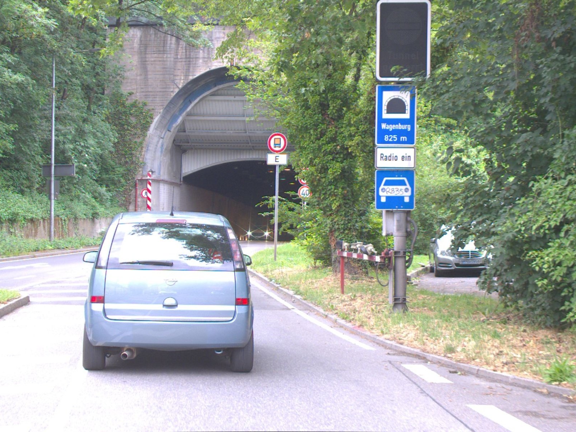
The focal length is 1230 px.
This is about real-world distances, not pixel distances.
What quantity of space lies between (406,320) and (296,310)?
4.48 metres

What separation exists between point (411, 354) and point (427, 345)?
22 cm

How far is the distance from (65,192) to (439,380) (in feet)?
136

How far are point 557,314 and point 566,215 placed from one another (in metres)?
1.42

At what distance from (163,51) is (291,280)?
157 ft

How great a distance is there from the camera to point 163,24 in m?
72.8

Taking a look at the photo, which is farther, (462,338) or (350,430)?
(462,338)

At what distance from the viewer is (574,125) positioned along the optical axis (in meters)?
14.3

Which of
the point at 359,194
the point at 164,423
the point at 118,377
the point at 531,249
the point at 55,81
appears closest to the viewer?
the point at 164,423

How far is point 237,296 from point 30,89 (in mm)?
40028

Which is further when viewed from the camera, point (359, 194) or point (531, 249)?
point (359, 194)

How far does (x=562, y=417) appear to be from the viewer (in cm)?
1035

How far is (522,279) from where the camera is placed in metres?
14.3

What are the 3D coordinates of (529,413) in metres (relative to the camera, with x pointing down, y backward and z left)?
(1.66, -10.43, -2.04)

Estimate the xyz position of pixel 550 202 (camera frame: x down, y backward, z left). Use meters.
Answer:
(-0.15, -14.48, -3.07)

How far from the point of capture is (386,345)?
15.8 m

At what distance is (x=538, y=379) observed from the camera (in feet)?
39.9

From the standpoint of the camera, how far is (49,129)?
178 feet

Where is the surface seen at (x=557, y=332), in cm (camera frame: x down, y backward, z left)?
(142, -1525, -332)

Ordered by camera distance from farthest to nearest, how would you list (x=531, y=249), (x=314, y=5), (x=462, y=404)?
(x=314, y=5) → (x=531, y=249) → (x=462, y=404)

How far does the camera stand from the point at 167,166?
7540 centimetres

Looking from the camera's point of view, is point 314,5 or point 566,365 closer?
point 566,365

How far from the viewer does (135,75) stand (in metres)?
61.3
